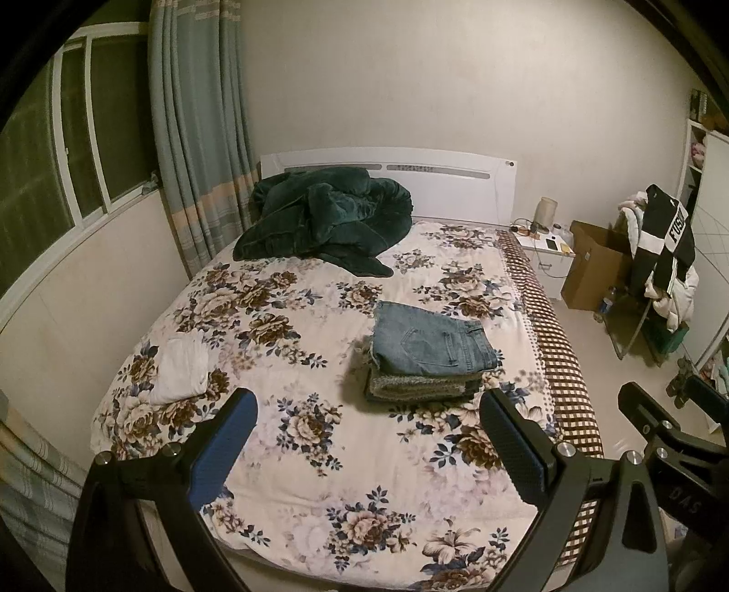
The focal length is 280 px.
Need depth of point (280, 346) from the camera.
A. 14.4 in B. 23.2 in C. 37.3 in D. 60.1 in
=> C. 37.3 in
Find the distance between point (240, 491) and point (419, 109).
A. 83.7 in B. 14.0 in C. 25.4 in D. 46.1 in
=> A. 83.7 in
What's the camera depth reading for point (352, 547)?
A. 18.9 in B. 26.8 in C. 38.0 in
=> A. 18.9 in
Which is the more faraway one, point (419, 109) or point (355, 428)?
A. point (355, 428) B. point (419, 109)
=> B. point (419, 109)
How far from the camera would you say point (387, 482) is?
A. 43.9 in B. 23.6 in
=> B. 23.6 in
